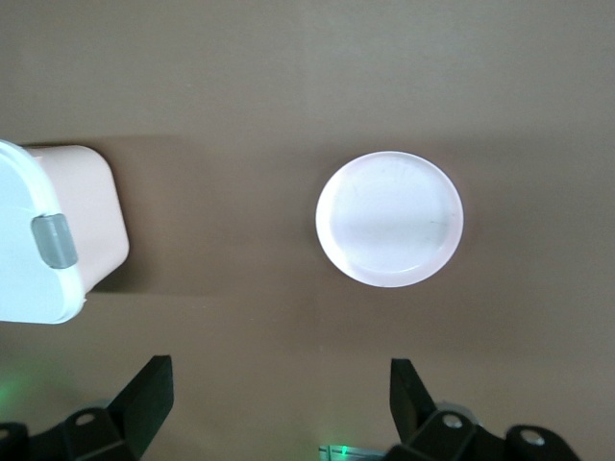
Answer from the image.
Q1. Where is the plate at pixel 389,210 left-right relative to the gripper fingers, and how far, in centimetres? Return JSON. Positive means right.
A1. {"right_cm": 11.8}

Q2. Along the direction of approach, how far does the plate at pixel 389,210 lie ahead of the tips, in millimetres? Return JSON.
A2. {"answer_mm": 330}

